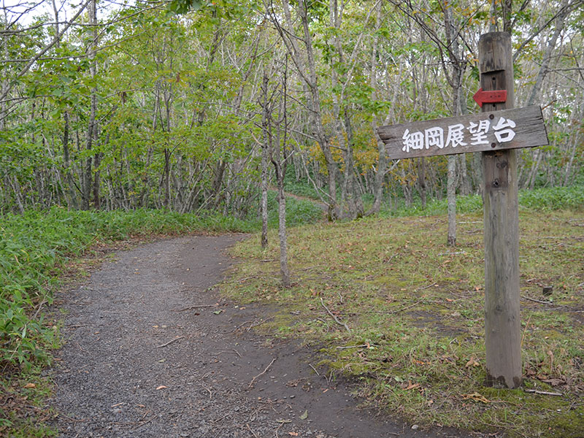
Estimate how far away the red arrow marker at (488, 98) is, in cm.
298.2
